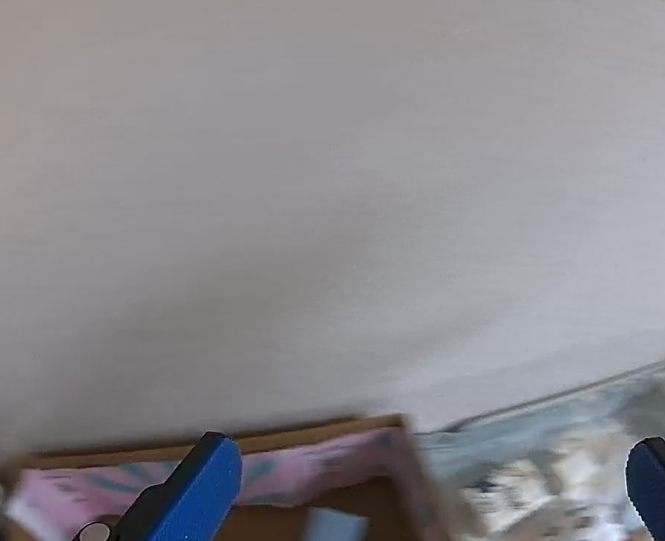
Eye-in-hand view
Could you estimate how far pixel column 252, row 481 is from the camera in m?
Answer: 0.32 m or so.
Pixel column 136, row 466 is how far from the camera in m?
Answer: Somewhere near 0.30 m.
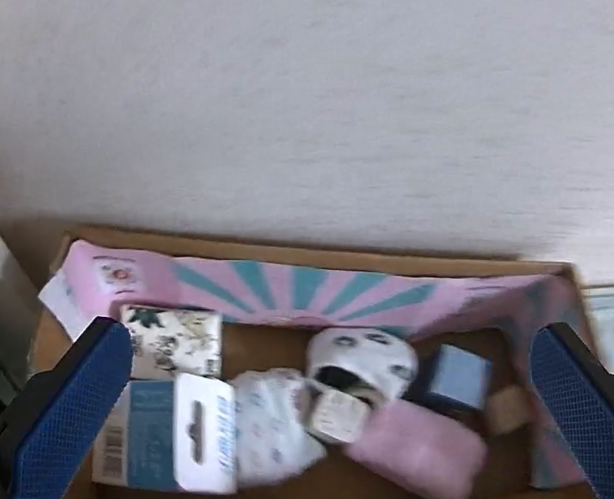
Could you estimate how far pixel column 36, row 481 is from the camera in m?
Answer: 0.07 m or so.
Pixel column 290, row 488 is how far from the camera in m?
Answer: Somewhere near 0.27 m.
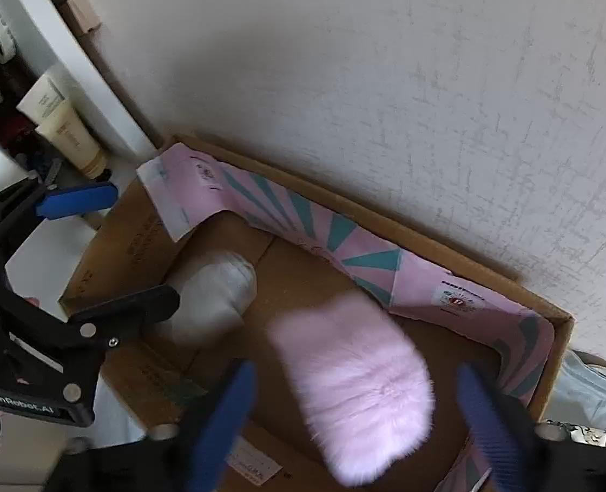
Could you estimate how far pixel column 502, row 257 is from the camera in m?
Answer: 0.14 m or so.
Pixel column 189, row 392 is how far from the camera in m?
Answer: Somewhere near 0.23 m.
